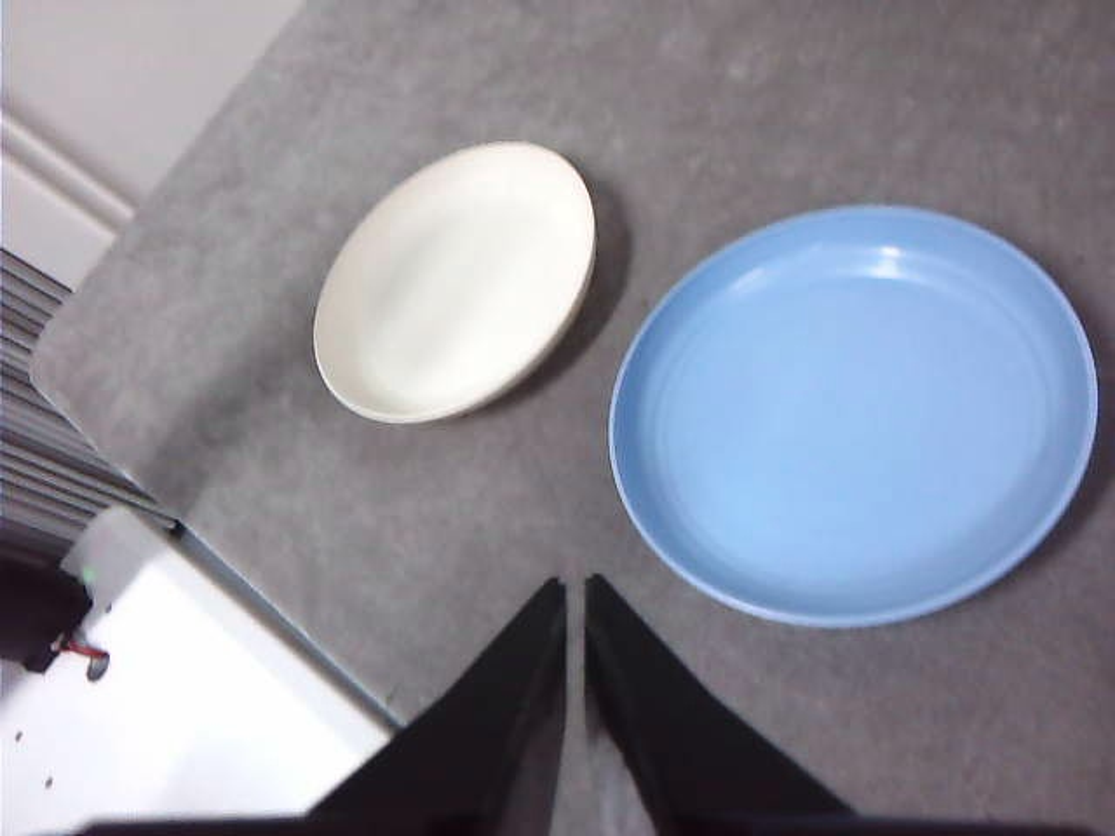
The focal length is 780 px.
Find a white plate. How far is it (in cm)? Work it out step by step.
Location: (455, 277)
Endpoints: (341, 401), (574, 168)
Size in pixels = √((574 − 341)² + (401 − 168)²) = 330 px
Real size ≈ 19.7 cm
Distance = focal length × real size ÷ size in pixels = 780 × 19.7 ÷ 330 = 46.6 cm
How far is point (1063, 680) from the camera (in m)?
0.281
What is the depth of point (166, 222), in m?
0.704
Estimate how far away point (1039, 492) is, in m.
0.297
